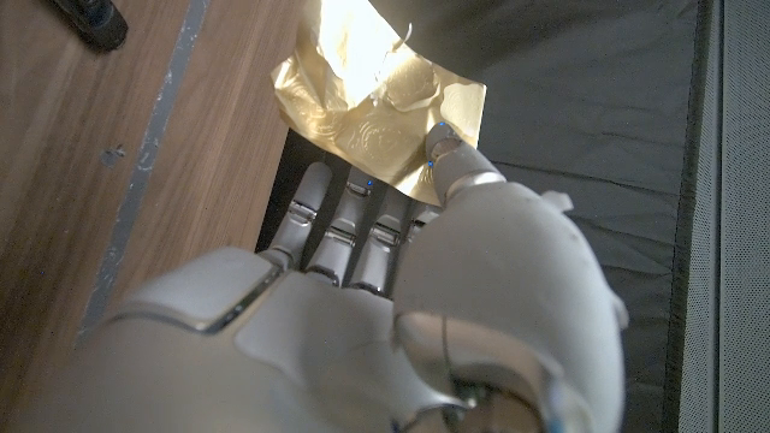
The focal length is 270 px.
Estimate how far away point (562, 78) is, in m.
0.59
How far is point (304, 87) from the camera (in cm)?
12.2
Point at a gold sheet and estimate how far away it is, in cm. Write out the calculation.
Position in the image: (366, 102)
Edges: (337, 154), (408, 47)
Size in the image = √((408 − 337)² + (154 − 47)²) = 128 px
True size ≈ 6.3 cm
Depth = focal length × true size ÷ size in the image = 270 × 6.3 ÷ 128 = 13.3 cm
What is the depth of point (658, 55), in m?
0.59
